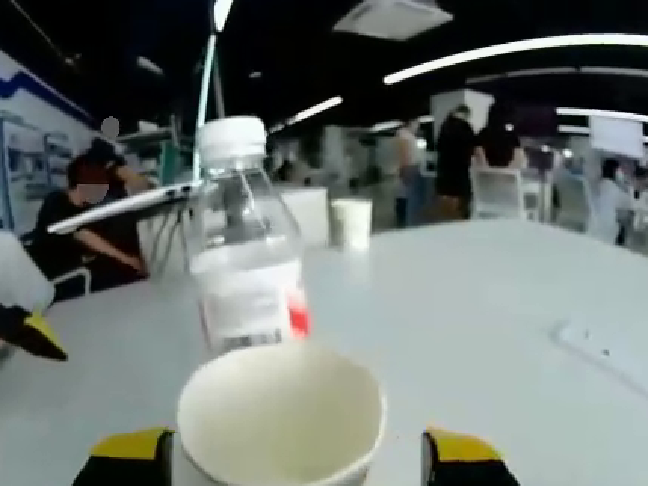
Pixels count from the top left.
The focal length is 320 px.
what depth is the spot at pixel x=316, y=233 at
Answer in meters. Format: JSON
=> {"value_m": 2.050}
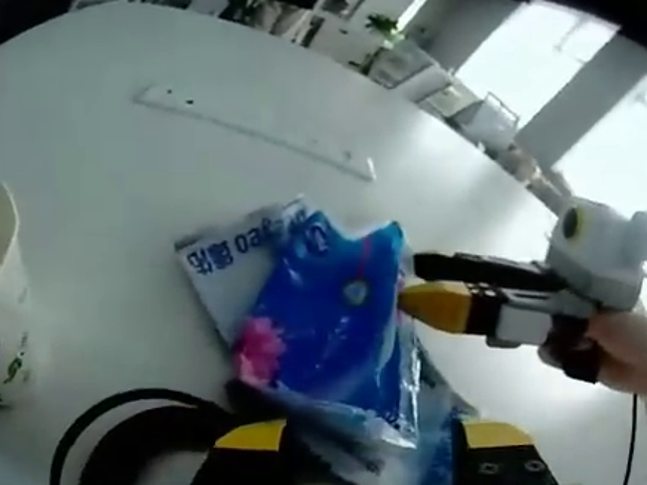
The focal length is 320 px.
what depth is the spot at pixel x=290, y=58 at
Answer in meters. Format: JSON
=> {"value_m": 0.595}
